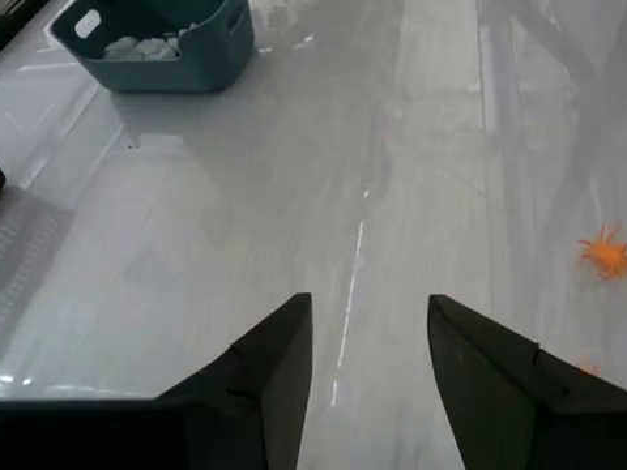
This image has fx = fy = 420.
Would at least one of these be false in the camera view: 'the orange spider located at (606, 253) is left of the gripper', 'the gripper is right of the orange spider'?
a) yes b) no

a) yes

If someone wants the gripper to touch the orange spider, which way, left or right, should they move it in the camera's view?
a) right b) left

a) right

